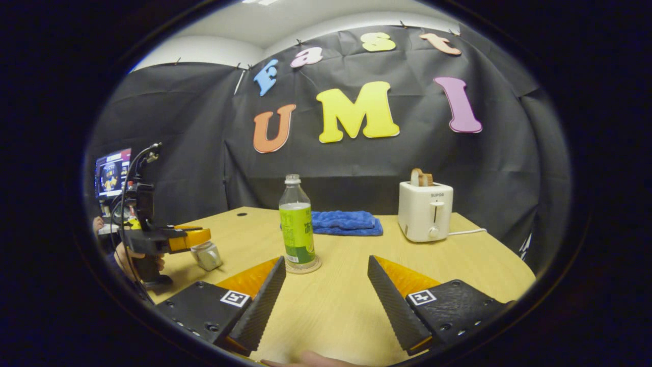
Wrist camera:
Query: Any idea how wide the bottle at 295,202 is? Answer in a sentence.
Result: The true width of the bottle at 295,202 is 5.5 centimetres.
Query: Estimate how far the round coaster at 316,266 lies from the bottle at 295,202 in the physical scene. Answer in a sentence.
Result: The 3D distance between the bottle at 295,202 and the round coaster at 316,266 comes to 16.1 centimetres.
